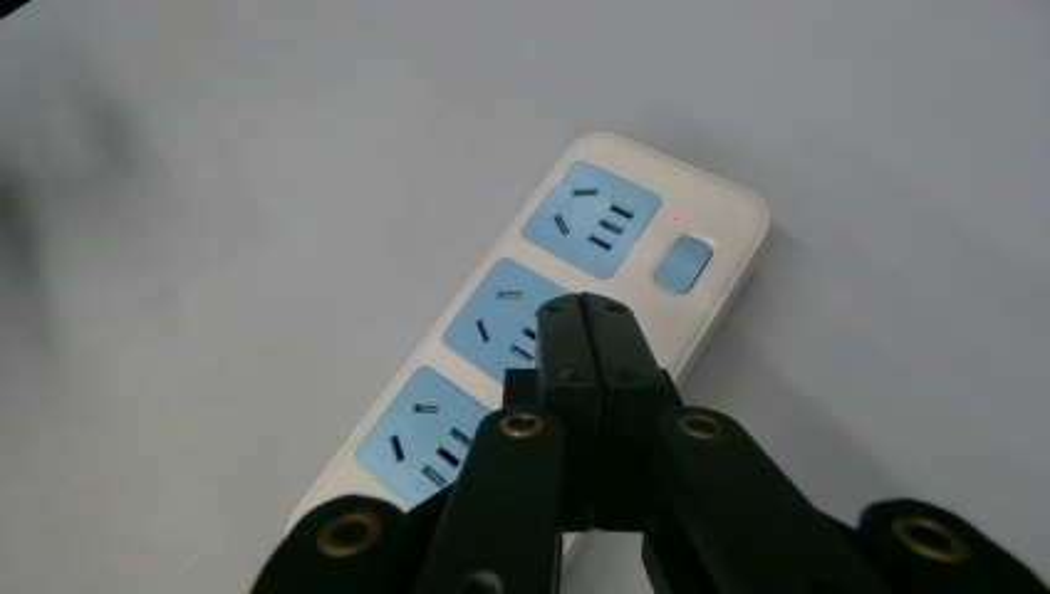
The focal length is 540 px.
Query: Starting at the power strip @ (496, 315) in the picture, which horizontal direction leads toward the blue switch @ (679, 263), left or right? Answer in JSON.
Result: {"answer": "right"}
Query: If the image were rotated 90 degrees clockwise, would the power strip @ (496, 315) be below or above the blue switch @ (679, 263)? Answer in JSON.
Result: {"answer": "above"}
